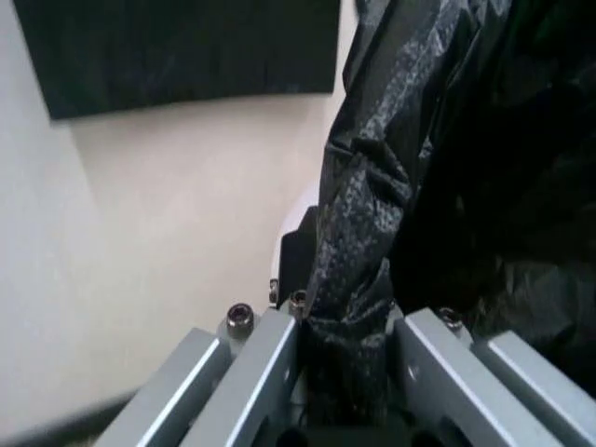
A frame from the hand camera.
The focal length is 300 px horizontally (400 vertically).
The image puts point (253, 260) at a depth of 49 centimetres.
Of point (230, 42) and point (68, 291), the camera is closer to point (230, 42).
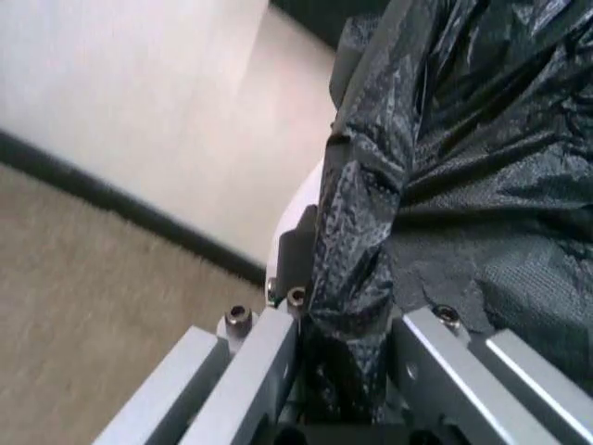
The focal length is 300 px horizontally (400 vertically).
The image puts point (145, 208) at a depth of 55 centimetres.
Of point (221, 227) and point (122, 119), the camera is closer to point (122, 119).
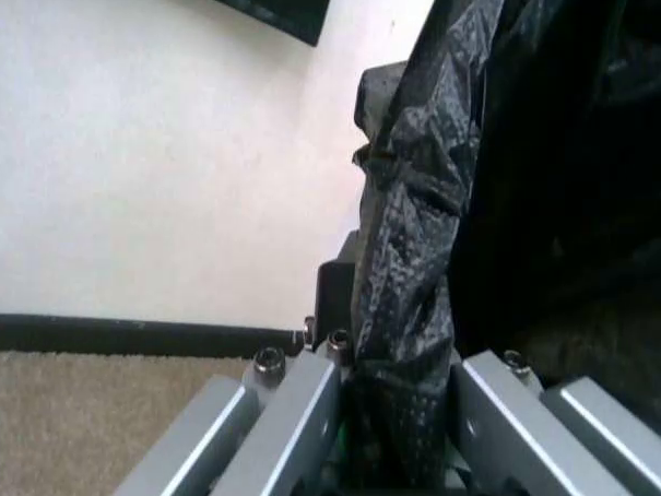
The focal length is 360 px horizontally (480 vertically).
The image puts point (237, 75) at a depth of 38 centimetres.
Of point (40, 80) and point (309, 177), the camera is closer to point (40, 80).
